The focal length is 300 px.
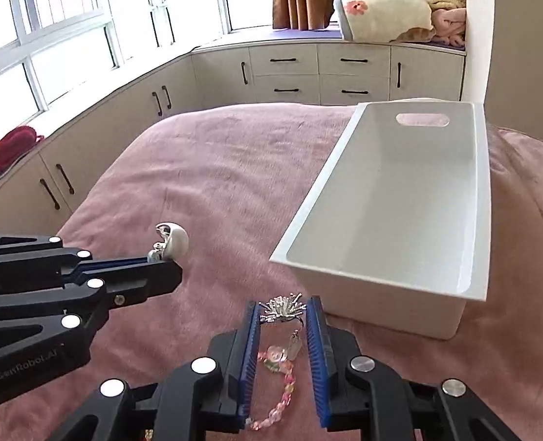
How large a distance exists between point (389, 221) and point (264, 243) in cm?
16.5

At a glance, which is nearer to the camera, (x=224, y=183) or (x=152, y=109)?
(x=224, y=183)

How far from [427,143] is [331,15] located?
5.094 ft

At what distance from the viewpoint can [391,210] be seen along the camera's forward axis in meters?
0.380

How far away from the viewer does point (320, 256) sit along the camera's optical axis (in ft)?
1.034

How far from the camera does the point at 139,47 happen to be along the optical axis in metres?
1.857

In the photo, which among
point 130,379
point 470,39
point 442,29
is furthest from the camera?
point 442,29

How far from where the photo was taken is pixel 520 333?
0.191 m

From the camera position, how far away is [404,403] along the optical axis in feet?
0.195

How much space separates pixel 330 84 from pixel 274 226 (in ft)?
4.076

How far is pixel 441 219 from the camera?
33.5 cm

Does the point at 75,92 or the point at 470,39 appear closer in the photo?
the point at 470,39

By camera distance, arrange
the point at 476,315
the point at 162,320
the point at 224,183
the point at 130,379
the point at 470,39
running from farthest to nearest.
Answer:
1. the point at 470,39
2. the point at 224,183
3. the point at 162,320
4. the point at 130,379
5. the point at 476,315

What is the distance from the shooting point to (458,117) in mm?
334

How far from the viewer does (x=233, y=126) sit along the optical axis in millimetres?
590

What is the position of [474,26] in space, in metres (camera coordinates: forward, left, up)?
(0.856, -0.846, 0.842)

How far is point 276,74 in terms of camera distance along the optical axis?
143.3 centimetres

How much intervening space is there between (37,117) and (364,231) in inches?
65.95

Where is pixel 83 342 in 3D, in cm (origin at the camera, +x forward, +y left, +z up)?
(8.4, 6.7, -4.2)

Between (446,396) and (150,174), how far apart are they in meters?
0.562

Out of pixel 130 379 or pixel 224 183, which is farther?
pixel 224 183

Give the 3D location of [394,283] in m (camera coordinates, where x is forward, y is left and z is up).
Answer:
(0.201, -0.089, -0.045)

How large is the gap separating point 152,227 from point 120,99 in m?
0.935
